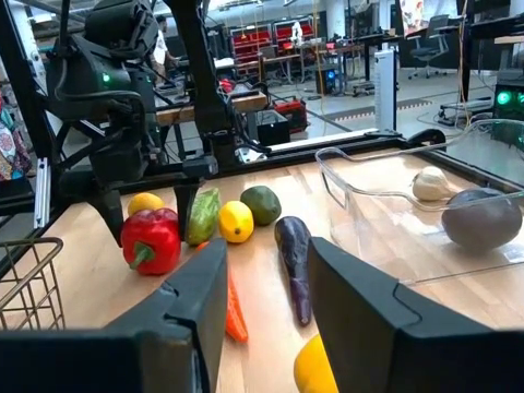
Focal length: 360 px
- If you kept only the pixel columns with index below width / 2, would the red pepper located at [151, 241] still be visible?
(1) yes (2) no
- 1
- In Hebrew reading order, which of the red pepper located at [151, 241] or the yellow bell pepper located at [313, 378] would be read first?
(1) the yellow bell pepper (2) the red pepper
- 1
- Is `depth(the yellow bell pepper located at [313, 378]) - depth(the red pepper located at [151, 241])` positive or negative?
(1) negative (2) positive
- 1
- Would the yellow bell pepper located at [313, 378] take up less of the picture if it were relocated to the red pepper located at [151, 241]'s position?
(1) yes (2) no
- 1
